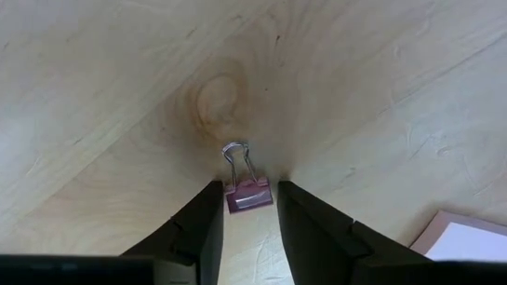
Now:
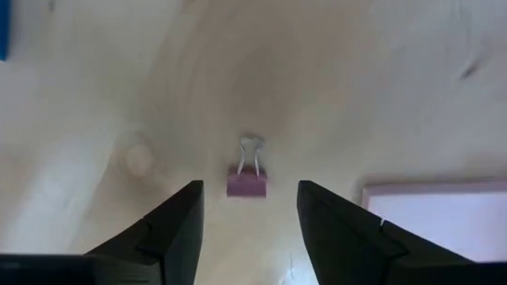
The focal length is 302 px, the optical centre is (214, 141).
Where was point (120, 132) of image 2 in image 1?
[225, 52]
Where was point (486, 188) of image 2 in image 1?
out of view
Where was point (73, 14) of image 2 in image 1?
out of view
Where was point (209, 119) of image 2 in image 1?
[343, 77]
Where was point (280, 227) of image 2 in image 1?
hidden
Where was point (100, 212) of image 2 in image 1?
[140, 154]
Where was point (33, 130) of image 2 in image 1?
[107, 3]
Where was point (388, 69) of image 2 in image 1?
out of view
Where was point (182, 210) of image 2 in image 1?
on the gripper
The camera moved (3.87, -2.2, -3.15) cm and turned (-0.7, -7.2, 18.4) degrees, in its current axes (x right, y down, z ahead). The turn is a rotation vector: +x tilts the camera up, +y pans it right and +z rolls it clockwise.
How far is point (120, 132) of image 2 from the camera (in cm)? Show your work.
Same point in image 1: (225, 52)
Lens distortion: small
Without the rotation = (225, 52) rotated by (0.7, 7.2, -18.4) degrees = (233, 42)
Parallax in x = 233 - 120 = 113 px
Pixels from centre = 233 - 214 = 19 px
Depth = (focal length * move right - pixels from centre * move ahead) / parallax = (302 * 3.87 - 19 * (-3.15)) / 113 = (1168.74 - (-59.85)) / 113 = 1228.59 / 113 = 10.9 cm
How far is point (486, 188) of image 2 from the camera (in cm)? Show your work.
Same point in image 1: out of view, so can't triangulate
Estimated depth: about 12.0 cm
